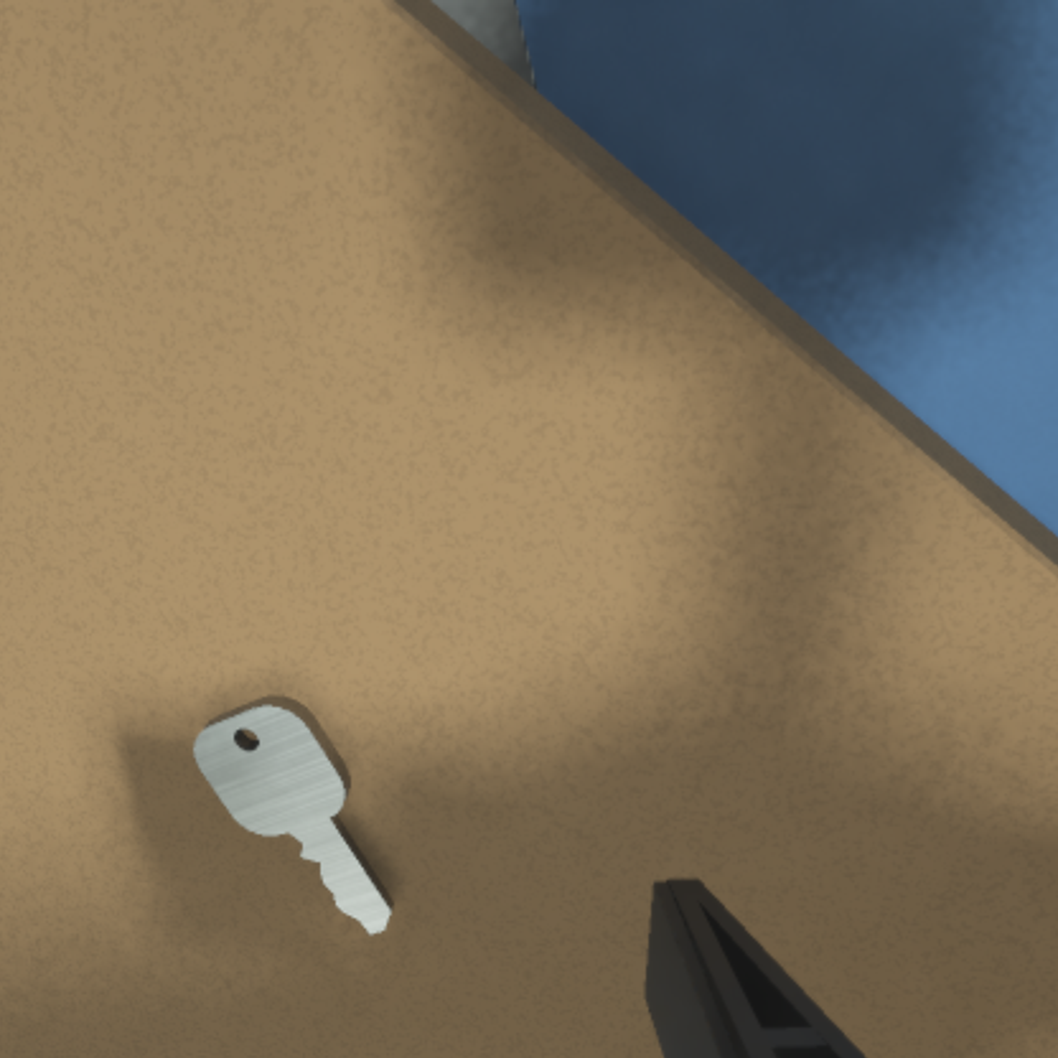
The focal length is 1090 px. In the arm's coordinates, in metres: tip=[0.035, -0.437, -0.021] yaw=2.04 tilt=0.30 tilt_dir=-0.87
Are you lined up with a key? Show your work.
Key: at (293, 794)
Going straight down, the gripper lands at: (394, 776)
Gap right in the picture ≈ -0.014 m
Gap up in the picture ≈ -0.003 m
Picture right, in the arm's axes = (cos(yaw), sin(yaw)) = (cos(2.04), sin(2.04)) = (-0.452, 0.892)
Picture up, in the arm's axes = (-sin(yaw), cos(yaw)) = (-0.892, -0.452)
Move = gap right * picture right + gap up * picture up = -0.014 * (-0.452, 0.892) + (-0.003) * (-0.892, -0.452) = (0.009, -0.011) m
Target = tip + move = (0.035, -0.437) + (0.009, -0.011) = (0.044, -0.448) m
Length of the move = sqrt(0.009^2 + (-0.011)^2) = 0.014 m
Lined up (within 0.02 m)? 0.014 < 0.02, so yes
